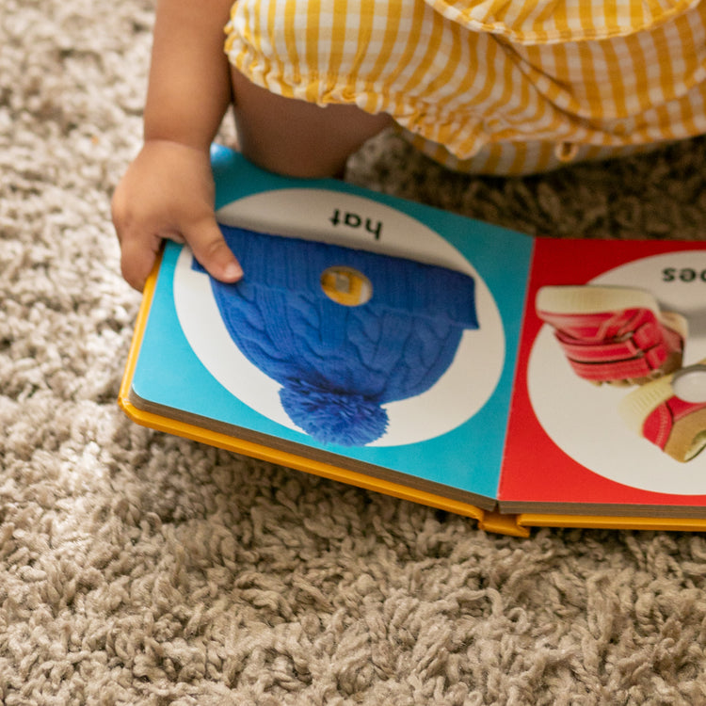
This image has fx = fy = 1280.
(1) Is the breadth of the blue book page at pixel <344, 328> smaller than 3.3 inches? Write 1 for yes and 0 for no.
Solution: 0
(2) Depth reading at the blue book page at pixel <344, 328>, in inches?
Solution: Approx. 21.6 inches.
